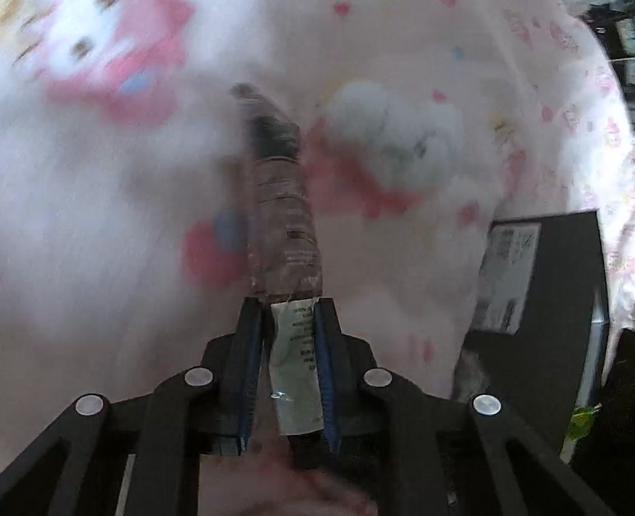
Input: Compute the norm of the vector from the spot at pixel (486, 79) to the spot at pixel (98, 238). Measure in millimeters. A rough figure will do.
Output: 319 millimeters
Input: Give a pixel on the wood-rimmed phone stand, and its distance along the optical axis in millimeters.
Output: not in frame
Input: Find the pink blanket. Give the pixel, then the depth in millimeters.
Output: (53, 245), 86 millimeters
